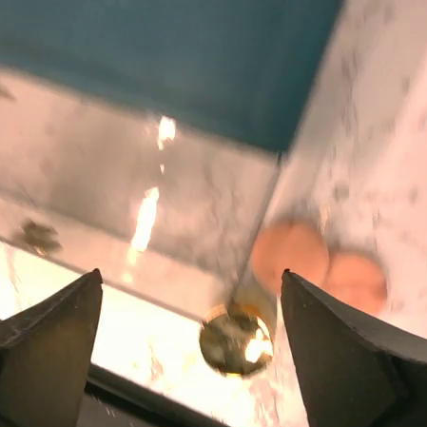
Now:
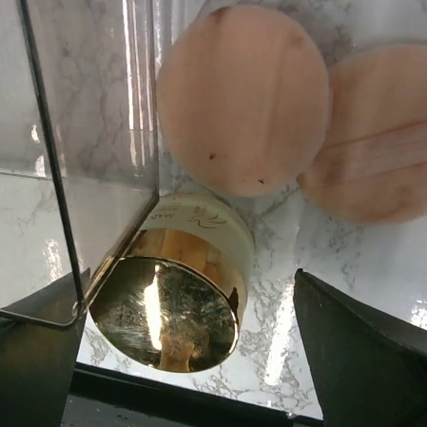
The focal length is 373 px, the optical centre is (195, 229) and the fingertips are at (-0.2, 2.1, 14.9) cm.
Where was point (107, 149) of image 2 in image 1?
[215, 258]
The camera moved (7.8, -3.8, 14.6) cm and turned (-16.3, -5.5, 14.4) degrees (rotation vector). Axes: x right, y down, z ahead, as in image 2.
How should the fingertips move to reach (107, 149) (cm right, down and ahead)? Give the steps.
In image 1: (215, 258)
Lens distortion: small
With the camera's turn undone = (215, 258) rotated by (16.3, 5.5, -14.4) degrees = (245, 141)
Disparity in x = 245 - 107 = 138 px
Pixels from centre = 245 - 195 = 50 px
Depth = (focal length · move right - pixels from centre · move ahead) / disparity = (373 · 7.8 - 50 · 14.6) / 138 = (2909.4 - 730) / 138 = 2179.4 / 138 = 15.8 cm
Right of the camera = (x - centre x) · depth / focal length = (107 - 195) · 15.8 / 373 = -3.7 cm
Down from the camera = (y - centre y) · depth / focal length = (149 - 229) · 15.8 / 373 = -3.4 cm
From the fingertips = (right, down, depth) - fingertips = (-3.7, -3.4, 15.8) - (-0.2, 2.1, 14.9) = (-3.5, -5.5, 0.9) cm
Would the fingertips close on that exact spot? no
